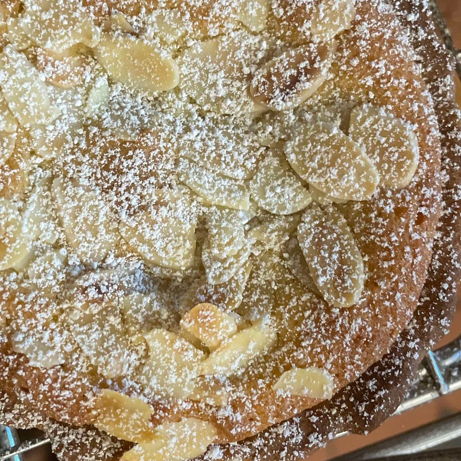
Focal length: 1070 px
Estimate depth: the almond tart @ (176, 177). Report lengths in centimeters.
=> 19.4 centimeters
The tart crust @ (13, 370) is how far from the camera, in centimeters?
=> 19.1 centimeters
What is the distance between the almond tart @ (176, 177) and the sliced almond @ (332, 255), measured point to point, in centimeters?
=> 3.1 centimeters
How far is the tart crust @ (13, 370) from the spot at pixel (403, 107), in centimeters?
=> 8.5 centimeters
